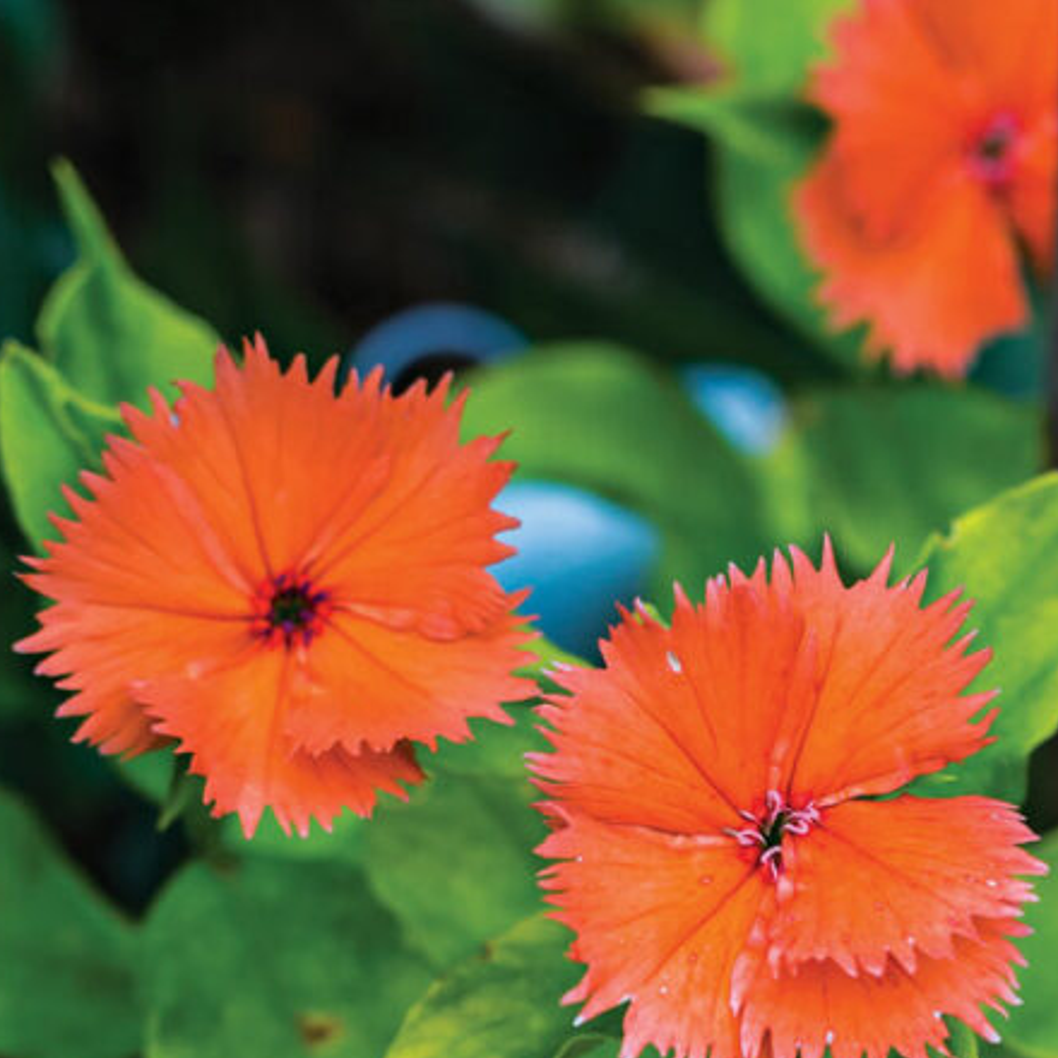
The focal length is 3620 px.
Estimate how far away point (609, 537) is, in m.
0.543
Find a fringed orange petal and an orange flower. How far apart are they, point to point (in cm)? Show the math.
Fringed orange petal: pixel (874, 1008), depth ≈ 35.1 cm
Orange flower: pixel (785, 828), depth ≈ 35.6 cm
Difference in the image plane ≈ 1.9 cm
Depth difference = 35.6 − 35.1 = 0.5 cm
Total distance = √(difference in the image plane² + depth difference²) = √(1.9² + 0.5²) = 2.0 cm
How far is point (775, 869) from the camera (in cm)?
35.4
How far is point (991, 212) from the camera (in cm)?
46.2
